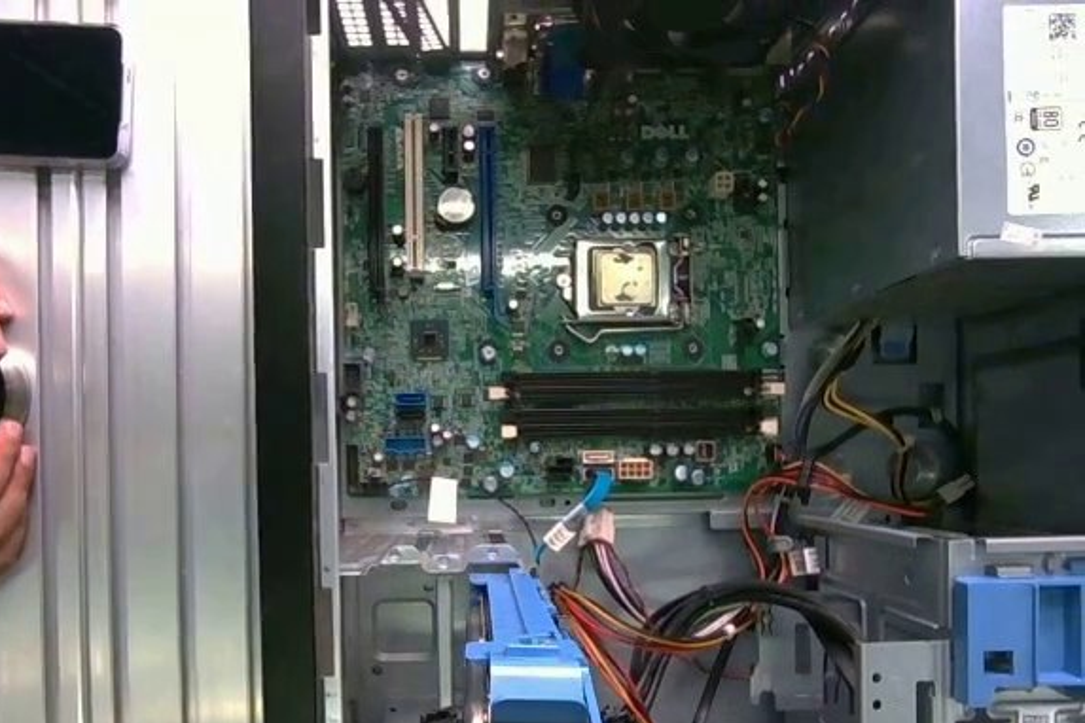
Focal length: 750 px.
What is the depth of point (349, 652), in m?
0.435
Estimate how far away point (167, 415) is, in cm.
43.6
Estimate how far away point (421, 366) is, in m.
0.419
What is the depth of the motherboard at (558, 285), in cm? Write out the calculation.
True size ≈ 23.7 cm
Endpoints: (555, 67), (562, 494)
Size in pixels = sqrt((562 - 555)^2 + (494 - 67)^2) = 427 px
Depth = focal length * true size / size in pixels = 750 * 23.7 / 427 = 41.6 cm
